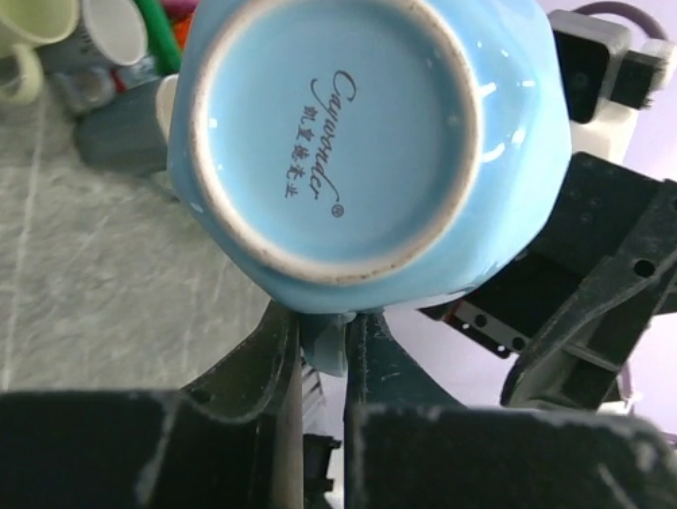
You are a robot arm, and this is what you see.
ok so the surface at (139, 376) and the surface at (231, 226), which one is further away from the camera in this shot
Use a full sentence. Between the surface at (139, 376) and the surface at (231, 226), the greater distance from the camera belongs to the surface at (139, 376).
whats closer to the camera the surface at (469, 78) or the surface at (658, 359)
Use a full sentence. When the surface at (469, 78) and the surface at (658, 359) are compared by distance to the camera, the closer is the surface at (469, 78).
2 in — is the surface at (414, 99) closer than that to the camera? No.
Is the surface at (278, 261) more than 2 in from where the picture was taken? Yes.
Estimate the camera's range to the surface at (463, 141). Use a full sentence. Measured from the camera, the surface at (463, 141) is 3.3 in away.
